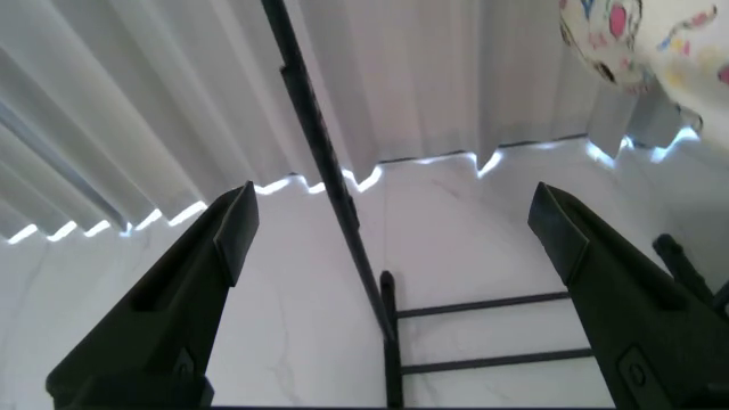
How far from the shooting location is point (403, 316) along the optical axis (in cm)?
99.1

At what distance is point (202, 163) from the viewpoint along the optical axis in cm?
134.9

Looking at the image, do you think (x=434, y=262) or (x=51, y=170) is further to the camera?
(x=51, y=170)

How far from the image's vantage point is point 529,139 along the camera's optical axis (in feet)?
4.31

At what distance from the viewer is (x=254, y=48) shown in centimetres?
107.8

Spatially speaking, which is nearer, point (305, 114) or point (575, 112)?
point (305, 114)

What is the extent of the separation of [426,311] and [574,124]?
829mm

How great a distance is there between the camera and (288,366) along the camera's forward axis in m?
0.97

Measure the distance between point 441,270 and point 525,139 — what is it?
60.4 centimetres

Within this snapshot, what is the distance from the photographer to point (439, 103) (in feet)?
4.12

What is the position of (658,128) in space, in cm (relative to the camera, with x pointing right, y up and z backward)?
(94.8, 25.4, -117.3)

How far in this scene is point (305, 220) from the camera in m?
1.30

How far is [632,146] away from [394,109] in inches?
31.46

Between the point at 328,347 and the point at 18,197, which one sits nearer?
the point at 328,347

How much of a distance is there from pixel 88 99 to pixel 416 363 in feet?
4.02

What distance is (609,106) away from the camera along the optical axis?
3.825 ft

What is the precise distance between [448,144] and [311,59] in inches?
21.88

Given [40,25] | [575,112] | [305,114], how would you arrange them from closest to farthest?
[305,114], [40,25], [575,112]

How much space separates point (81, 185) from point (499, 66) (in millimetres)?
1520

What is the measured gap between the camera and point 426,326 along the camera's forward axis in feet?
3.17

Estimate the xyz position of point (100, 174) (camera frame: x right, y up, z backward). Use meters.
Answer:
(-0.937, 0.119, -1.333)

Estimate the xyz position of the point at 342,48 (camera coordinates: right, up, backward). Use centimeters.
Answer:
(-5.7, 48.5, -113.0)

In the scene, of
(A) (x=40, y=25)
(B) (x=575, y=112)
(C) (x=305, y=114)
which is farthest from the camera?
(B) (x=575, y=112)
